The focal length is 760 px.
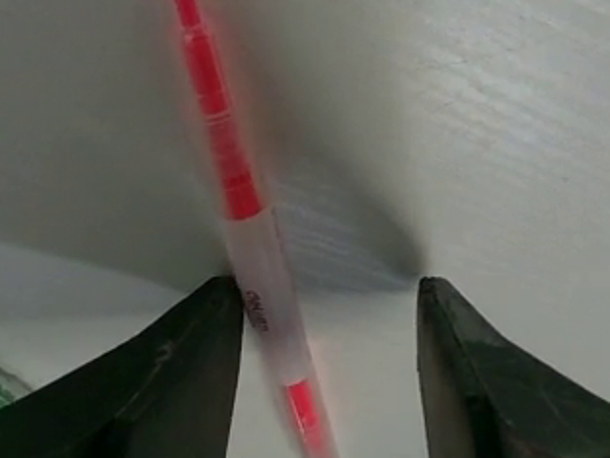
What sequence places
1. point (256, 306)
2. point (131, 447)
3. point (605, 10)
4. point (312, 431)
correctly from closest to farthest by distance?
point (131, 447) → point (605, 10) → point (256, 306) → point (312, 431)

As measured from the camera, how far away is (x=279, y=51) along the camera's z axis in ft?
0.379

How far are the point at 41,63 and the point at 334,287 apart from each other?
0.069 m

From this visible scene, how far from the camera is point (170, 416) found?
0.307ft

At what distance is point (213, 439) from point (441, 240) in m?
0.056

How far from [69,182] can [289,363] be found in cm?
6.2

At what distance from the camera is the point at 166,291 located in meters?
0.149

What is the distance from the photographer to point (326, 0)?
0.362ft

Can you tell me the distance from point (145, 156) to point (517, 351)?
0.220ft

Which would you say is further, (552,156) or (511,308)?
(511,308)

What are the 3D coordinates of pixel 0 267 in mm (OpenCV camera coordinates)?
(-55, 7, 142)

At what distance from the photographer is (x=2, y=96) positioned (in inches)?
4.62

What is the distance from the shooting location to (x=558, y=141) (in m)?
0.132

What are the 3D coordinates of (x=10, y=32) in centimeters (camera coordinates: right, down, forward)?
(-4.2, -2.8, 11.0)

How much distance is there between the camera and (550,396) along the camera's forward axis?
0.275ft

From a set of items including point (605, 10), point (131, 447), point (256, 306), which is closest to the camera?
point (131, 447)

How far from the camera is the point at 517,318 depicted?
16.5cm

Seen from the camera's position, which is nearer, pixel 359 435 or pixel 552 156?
pixel 552 156

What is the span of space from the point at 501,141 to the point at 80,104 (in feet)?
0.229

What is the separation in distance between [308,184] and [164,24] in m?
0.038

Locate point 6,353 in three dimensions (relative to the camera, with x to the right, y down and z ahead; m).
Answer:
(-0.060, 0.025, 0.158)

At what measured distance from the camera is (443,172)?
0.441ft
